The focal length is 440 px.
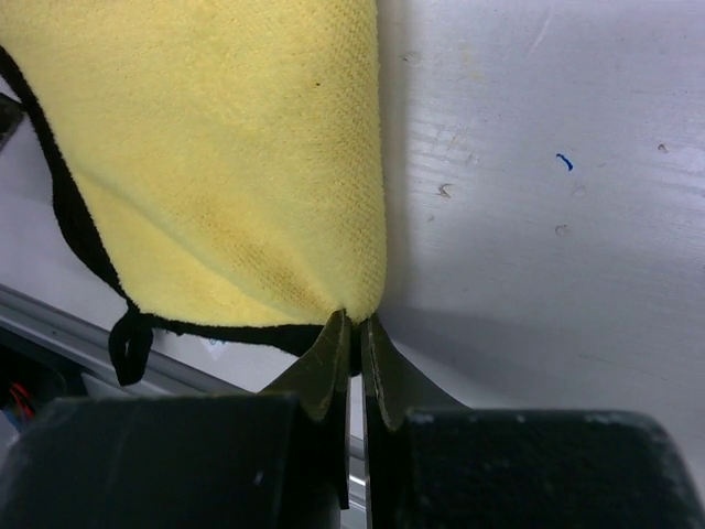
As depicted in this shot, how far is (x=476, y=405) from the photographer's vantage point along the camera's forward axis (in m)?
0.151

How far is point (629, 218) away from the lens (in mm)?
103

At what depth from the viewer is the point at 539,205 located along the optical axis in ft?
0.366

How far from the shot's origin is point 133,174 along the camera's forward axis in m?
0.159

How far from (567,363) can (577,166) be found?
0.058 metres

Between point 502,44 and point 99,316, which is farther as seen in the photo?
point 99,316

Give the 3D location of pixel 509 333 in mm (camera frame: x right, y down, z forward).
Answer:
(45, 19, 132)

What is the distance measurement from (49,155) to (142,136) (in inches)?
2.86

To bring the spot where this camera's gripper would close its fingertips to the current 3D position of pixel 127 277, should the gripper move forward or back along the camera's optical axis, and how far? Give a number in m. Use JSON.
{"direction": "forward", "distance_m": 0.030}

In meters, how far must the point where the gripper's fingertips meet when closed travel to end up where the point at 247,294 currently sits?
0.043

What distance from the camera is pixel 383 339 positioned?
0.378ft

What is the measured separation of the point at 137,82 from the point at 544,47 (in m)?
0.127

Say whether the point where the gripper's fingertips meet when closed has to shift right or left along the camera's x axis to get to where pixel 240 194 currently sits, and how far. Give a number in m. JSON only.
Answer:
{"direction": "left", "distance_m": 0.040}

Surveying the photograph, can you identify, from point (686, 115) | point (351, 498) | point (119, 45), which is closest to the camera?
point (686, 115)

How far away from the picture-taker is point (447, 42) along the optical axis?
104mm

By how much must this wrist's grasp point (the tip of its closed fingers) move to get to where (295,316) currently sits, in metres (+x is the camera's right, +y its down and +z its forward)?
(-0.022, -0.002, 0.007)

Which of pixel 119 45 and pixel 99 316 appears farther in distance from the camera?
pixel 99 316

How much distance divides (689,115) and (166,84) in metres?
0.145

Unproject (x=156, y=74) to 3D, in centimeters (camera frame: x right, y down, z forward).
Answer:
(-6.7, -6.5, 14.1)

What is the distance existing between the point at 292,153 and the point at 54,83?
0.317ft

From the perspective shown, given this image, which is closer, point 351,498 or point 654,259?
point 654,259

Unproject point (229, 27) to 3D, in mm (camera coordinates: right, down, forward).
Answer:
(-38, -70, 123)

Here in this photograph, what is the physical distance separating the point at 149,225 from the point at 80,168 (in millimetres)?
35

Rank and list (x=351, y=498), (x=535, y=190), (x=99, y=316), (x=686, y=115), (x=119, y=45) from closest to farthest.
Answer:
(x=686, y=115), (x=535, y=190), (x=119, y=45), (x=351, y=498), (x=99, y=316)

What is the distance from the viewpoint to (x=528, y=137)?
0.346 ft

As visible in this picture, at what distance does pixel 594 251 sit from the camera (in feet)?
0.362

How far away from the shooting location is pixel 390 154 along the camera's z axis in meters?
0.124
